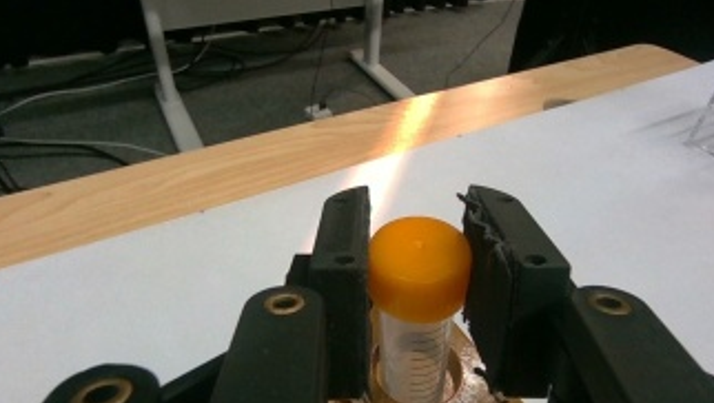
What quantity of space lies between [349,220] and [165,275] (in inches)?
7.79

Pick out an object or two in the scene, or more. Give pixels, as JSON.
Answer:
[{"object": "clear graduated tube", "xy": [417, 315]}]

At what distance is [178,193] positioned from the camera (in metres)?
0.339

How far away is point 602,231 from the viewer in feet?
0.970

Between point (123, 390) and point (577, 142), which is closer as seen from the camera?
point (123, 390)

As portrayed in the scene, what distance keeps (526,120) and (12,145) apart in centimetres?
155.0

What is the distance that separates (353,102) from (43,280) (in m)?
1.511

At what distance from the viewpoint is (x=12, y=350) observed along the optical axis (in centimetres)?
21.8

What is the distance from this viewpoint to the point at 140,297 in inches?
9.58

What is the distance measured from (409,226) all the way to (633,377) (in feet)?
0.169

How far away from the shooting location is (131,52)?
6.325 feet

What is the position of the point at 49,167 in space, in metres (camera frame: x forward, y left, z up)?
(1.362, 0.852, 0.095)

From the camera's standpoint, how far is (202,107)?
1.641m

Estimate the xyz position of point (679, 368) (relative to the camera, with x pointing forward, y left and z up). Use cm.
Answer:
(5.4, -3.8, -2.0)

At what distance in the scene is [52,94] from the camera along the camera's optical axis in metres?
1.663

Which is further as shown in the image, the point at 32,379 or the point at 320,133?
the point at 320,133

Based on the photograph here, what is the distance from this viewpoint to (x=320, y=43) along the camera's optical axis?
6.877 feet

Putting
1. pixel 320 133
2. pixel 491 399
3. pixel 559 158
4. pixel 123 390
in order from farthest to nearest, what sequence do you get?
pixel 320 133, pixel 559 158, pixel 491 399, pixel 123 390
